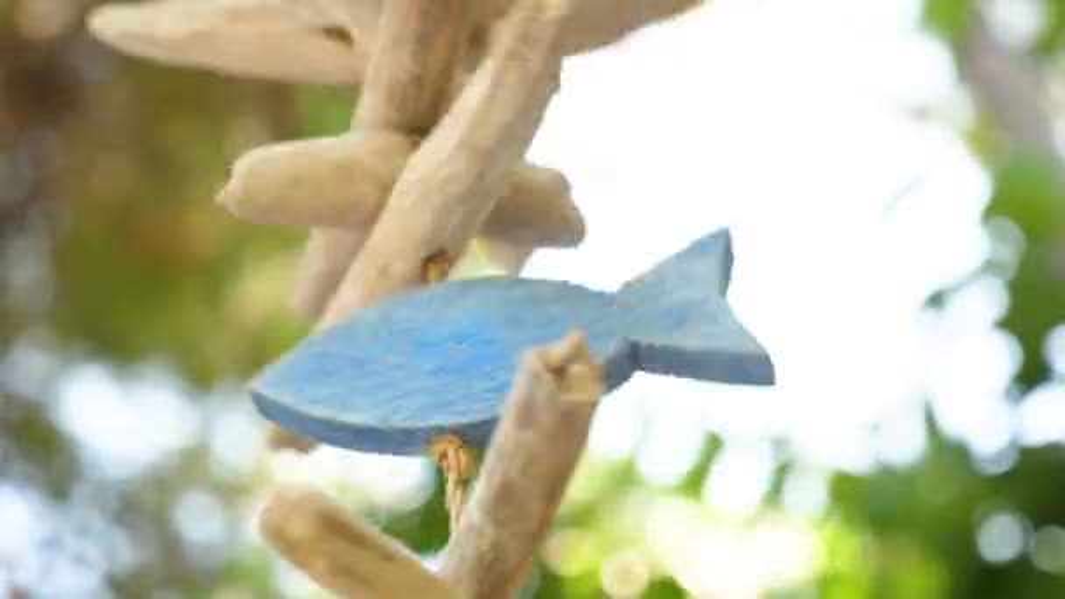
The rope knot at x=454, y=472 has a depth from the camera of 44.4 cm.
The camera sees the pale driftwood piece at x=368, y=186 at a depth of 48.5 cm.
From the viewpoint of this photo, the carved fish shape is 44.3 cm away.
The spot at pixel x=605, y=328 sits 44.1 cm from the camera.
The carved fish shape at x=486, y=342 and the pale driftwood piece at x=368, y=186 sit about 5.9 cm from each other.
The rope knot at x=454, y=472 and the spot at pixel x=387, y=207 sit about 6.5 cm from each other.
